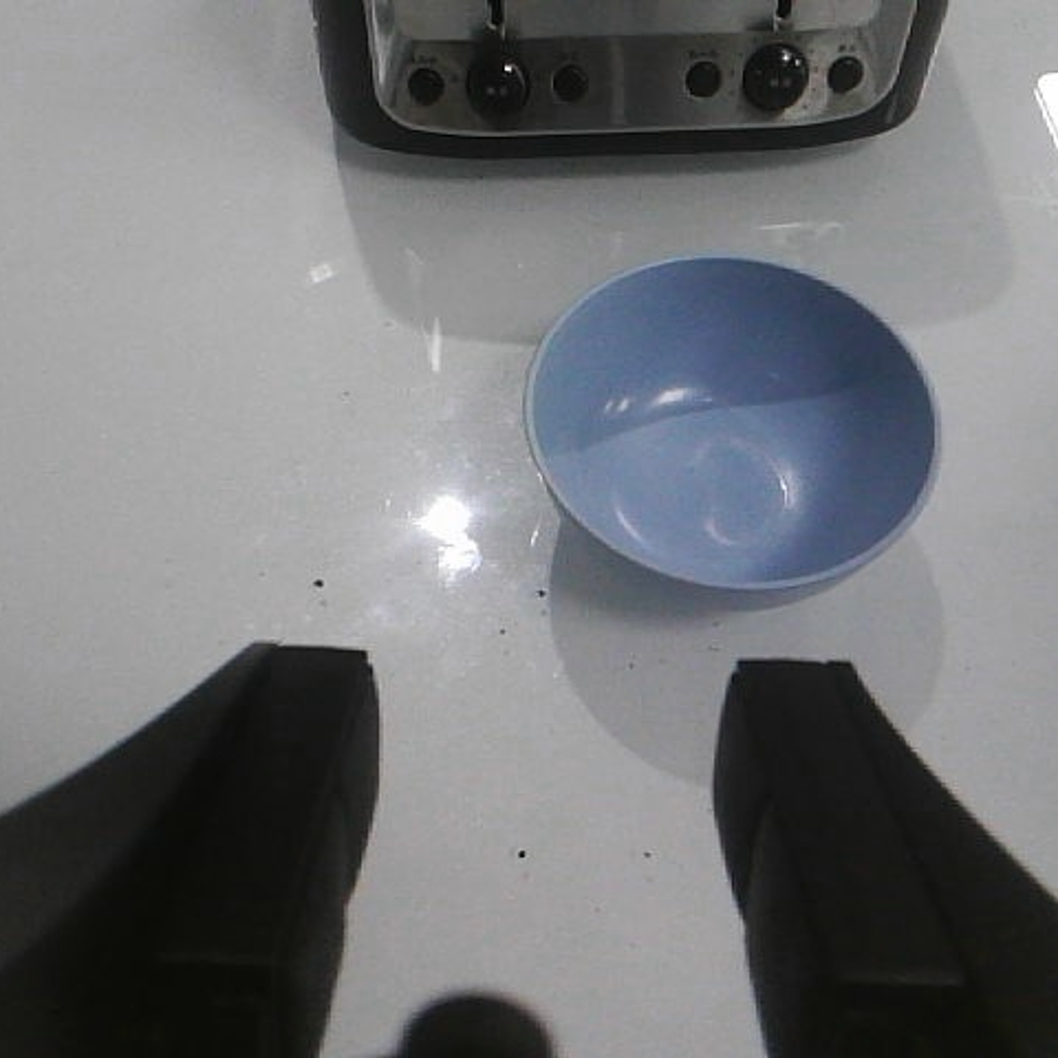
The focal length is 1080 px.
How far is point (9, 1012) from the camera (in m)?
0.064
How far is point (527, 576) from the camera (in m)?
0.380
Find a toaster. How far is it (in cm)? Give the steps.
Location: (488, 78)
Edges: (325, 78), (924, 78)
Size in the image = 924 - 325 = 599 px
Actual size: about 25.2 cm
Depth = focal length * actual size / size in the image = 1080 * 25.2 / 599 = 45.4 cm
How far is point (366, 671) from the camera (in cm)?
11.1
